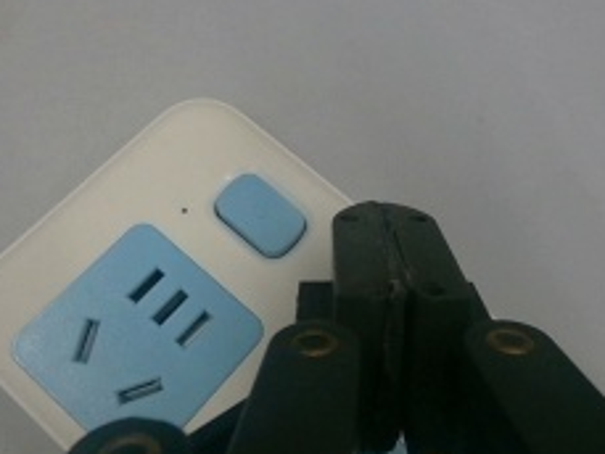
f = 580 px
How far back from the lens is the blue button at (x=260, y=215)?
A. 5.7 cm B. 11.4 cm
B.
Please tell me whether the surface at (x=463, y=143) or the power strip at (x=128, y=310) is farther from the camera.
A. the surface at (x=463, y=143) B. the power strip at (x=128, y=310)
A.
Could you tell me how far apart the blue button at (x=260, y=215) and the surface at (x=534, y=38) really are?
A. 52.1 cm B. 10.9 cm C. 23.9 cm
B.
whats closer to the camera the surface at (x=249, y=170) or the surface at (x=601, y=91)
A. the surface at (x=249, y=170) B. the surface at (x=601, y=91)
A.
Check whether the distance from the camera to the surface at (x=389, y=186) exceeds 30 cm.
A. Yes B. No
B.
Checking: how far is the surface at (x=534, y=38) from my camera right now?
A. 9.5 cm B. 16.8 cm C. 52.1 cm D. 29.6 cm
B.
